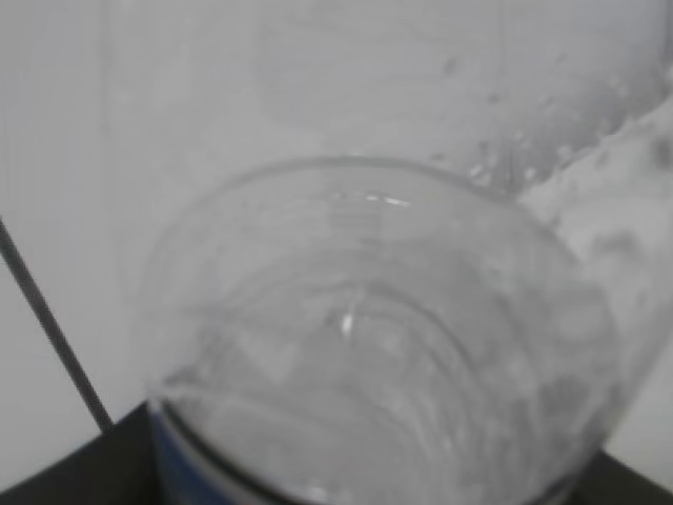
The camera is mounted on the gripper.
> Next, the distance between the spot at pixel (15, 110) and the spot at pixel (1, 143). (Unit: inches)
0.6 inches
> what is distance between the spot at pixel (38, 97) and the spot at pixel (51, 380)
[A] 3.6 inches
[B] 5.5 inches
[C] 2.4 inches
B
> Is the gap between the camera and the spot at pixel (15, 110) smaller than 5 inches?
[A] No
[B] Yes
A
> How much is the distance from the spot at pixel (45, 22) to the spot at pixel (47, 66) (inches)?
0.7 inches
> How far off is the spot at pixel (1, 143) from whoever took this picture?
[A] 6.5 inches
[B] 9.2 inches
B
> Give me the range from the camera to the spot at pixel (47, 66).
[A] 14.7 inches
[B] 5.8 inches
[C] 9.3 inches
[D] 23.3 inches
C
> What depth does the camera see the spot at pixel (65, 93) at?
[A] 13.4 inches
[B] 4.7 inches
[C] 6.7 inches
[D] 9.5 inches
D
